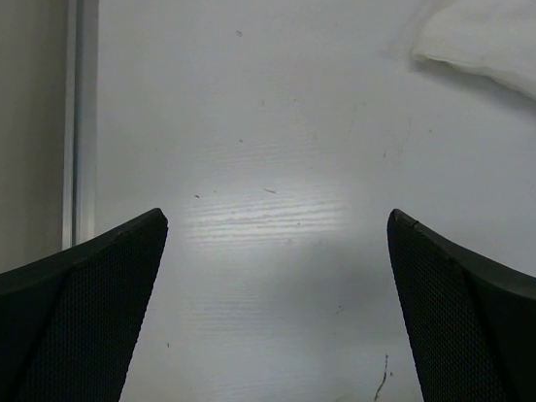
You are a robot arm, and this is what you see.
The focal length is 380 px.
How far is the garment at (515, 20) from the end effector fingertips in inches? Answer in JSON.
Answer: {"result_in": 13.7}
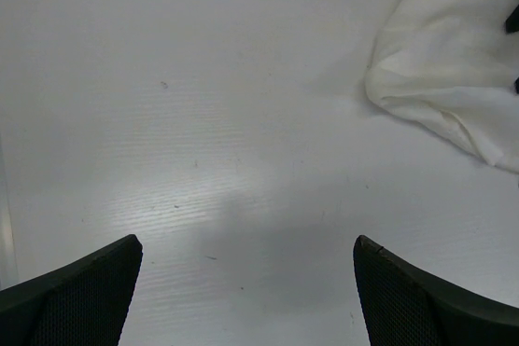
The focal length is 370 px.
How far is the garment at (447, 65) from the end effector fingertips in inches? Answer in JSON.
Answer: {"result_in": 13.0}
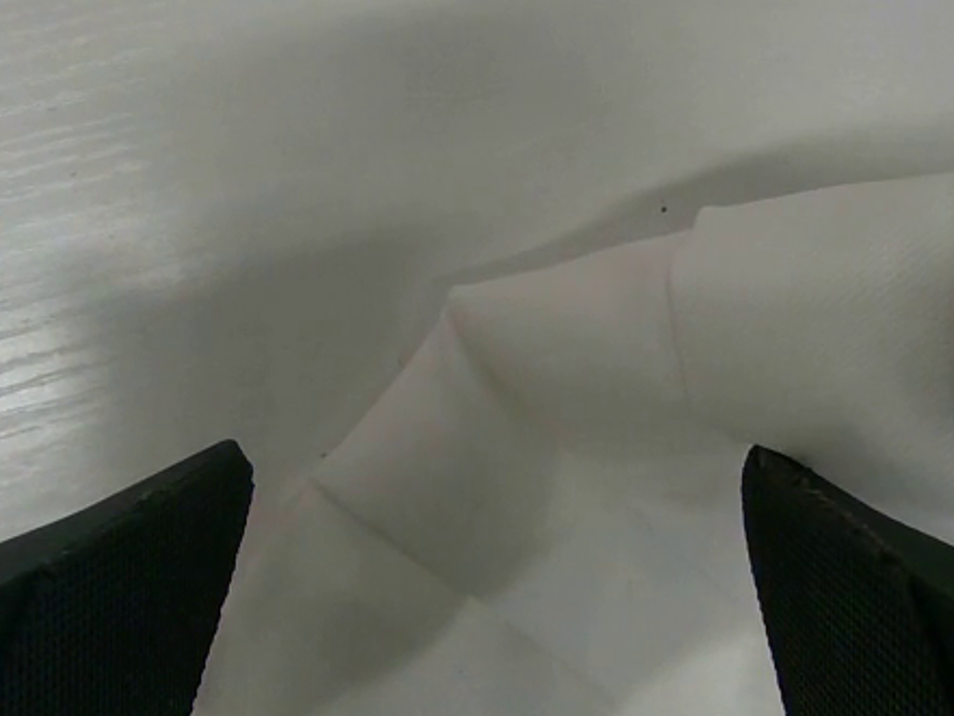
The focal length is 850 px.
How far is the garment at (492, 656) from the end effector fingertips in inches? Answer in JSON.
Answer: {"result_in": 2.4}
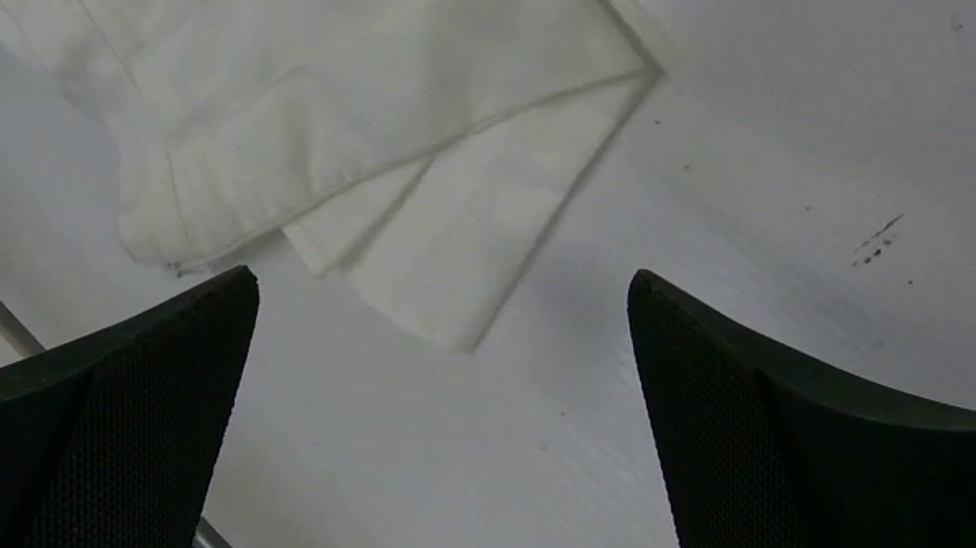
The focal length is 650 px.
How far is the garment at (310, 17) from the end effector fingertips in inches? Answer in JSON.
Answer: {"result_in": 4.9}
